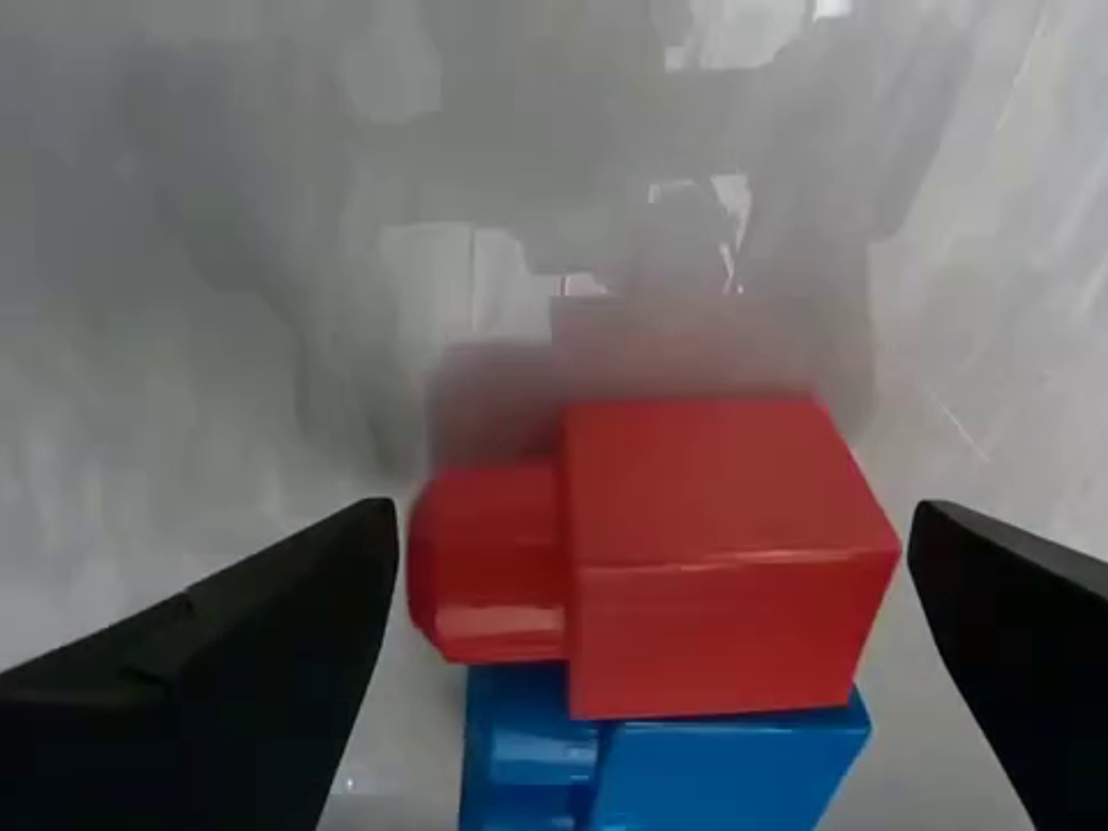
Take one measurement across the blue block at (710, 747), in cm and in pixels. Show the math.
True size ≈ 6.3 cm
Opposite edges: (465, 747), (862, 747)
Apparent size = 862 − 465 = 397 px
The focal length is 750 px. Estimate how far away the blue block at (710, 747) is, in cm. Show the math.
Distance from the camera = focal length × true size ÷ apparent size = 750 × 6.3 ÷ 397 = 11.9 cm
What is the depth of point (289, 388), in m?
0.108
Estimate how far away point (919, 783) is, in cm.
18.1
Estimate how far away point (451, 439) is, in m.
0.115
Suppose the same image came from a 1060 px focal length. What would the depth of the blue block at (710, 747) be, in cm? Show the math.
Distance from the camera = focal length × true size ÷ apparent size = 1060 × 6.3 ÷ 397 = 16.8 cm
